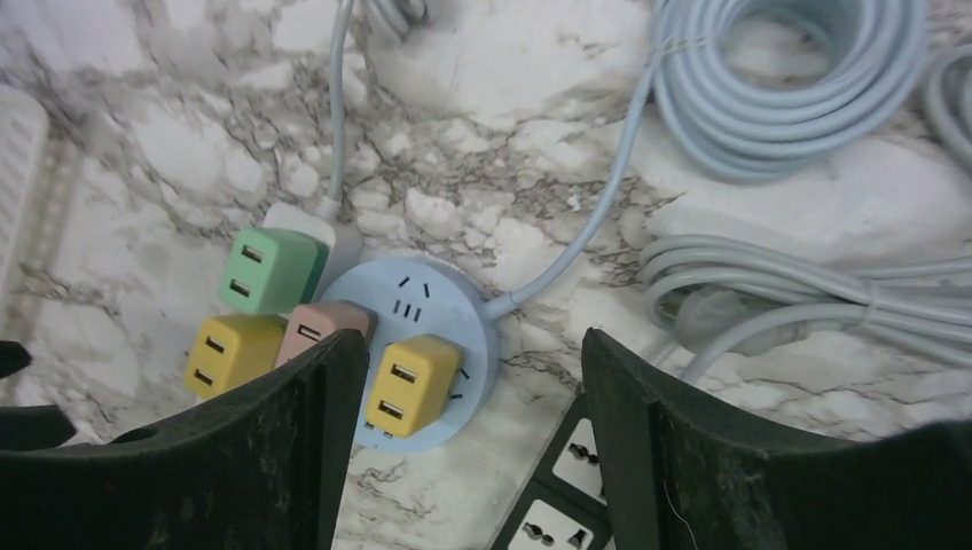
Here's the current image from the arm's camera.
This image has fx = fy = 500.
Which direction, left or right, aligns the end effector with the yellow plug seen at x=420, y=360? left
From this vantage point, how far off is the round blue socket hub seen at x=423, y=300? 268 mm
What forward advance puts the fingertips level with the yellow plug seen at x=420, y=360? 32 mm
